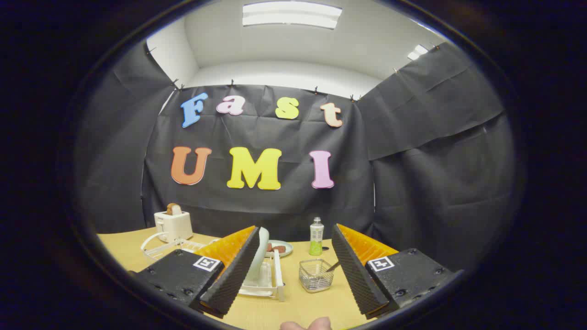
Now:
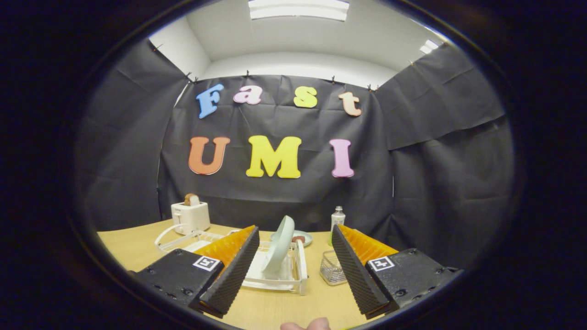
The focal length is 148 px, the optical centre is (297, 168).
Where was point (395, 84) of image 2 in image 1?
[378, 94]
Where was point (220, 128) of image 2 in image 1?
[203, 138]
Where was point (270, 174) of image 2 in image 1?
[251, 185]
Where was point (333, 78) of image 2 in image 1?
[316, 88]
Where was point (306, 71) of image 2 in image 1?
[289, 81]
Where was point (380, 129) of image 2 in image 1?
[361, 139]
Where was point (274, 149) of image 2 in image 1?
[254, 161]
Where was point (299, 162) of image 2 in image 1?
[279, 173]
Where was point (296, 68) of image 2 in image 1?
[280, 78]
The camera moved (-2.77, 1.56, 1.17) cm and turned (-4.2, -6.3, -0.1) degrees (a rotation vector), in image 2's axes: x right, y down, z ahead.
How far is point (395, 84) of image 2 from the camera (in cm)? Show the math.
Same point in image 1: (378, 94)
Lens distortion: too large to triangulate
Depth by eye: about 81.8 cm
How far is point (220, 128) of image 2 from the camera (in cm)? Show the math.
Same point in image 1: (203, 138)
Lens distortion: too large to triangulate
Depth by eye: about 92.8 cm
